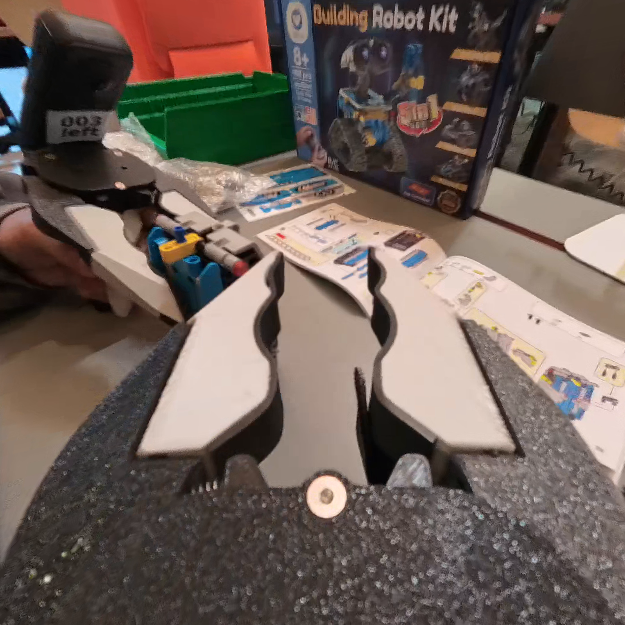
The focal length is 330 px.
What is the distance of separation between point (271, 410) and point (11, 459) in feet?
0.768

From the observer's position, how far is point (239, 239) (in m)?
0.182

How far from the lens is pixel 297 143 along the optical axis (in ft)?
1.814

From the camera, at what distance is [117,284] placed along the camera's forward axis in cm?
19.4

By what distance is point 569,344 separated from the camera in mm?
257

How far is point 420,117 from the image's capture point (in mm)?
364

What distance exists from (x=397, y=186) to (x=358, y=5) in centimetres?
21.1

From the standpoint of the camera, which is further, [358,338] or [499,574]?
[358,338]

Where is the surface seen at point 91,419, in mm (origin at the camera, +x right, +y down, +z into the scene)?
(-44, 21, 72)

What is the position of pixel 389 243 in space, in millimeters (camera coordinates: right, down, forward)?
(83, -75, 340)

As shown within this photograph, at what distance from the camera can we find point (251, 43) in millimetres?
648

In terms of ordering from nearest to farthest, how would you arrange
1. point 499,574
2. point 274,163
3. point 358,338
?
point 499,574
point 358,338
point 274,163

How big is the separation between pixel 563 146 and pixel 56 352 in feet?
8.659

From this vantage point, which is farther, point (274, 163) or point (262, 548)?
point (274, 163)

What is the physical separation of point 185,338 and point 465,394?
0.070 metres

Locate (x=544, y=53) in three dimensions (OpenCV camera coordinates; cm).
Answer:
(23.8, -26.6, 30.2)

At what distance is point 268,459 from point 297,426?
26 mm

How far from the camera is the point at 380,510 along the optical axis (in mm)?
52

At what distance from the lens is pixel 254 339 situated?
8.9 cm

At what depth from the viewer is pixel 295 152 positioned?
1.954 ft

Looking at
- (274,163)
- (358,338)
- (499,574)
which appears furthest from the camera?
(274,163)

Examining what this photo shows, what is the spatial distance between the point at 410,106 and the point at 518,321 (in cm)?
27.5
